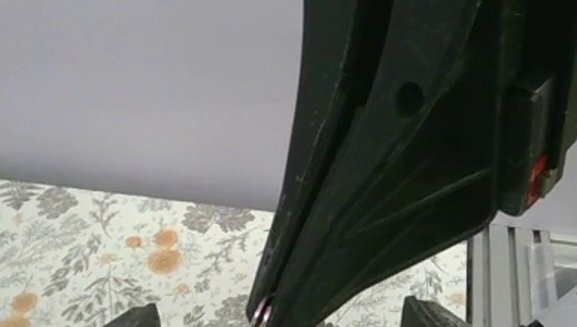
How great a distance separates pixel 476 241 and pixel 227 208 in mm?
311

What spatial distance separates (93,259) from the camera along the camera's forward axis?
75.0 centimetres

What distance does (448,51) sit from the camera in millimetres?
144

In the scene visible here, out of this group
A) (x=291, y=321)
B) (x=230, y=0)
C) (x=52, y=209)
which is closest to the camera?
(x=291, y=321)

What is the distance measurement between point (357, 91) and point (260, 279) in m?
0.059

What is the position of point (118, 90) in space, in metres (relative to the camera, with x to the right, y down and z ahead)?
(-0.205, -0.086, 0.786)

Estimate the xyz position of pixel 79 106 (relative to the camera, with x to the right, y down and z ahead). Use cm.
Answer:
(-26.1, -6.9, 81.1)

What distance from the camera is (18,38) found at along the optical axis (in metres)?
0.772

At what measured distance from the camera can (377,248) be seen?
18.8 cm

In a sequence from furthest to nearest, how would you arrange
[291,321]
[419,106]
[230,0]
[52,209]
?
[52,209]
[230,0]
[291,321]
[419,106]

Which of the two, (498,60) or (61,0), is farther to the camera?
(61,0)

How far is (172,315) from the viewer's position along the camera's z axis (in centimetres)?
67.3

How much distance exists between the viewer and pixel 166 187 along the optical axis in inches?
33.74

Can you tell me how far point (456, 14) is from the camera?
13.9cm

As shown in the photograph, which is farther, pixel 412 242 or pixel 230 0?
pixel 230 0

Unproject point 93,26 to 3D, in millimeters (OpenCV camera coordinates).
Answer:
(-221, -153, 744)

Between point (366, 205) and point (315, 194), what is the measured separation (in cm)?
1.4

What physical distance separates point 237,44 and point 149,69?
115 mm

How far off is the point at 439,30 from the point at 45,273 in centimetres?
68.3

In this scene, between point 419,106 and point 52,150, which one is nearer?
point 419,106

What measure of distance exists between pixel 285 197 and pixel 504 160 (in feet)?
0.204

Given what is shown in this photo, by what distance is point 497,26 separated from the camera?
149 millimetres

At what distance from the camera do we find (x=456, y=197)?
0.626ft
